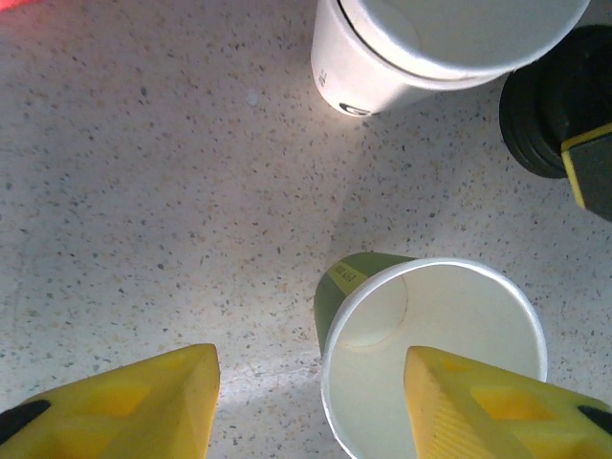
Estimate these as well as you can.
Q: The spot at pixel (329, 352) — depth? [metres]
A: ~0.131m
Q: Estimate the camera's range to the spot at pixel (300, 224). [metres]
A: ~0.237m
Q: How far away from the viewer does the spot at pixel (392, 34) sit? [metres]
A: ~0.109m
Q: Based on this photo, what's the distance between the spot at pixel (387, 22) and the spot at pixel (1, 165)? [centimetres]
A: ~22.7cm
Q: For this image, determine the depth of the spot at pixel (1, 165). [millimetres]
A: ~213mm
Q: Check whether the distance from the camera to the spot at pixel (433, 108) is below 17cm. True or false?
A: false
